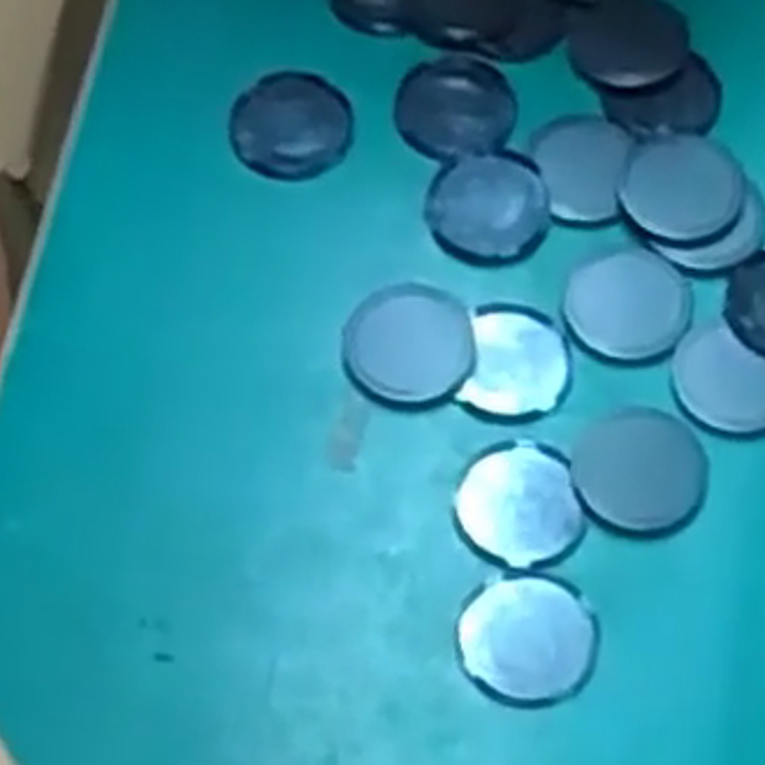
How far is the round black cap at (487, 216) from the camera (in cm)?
63.9
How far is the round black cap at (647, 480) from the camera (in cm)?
59.5
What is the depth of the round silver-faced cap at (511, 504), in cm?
58.9
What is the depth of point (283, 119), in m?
0.648
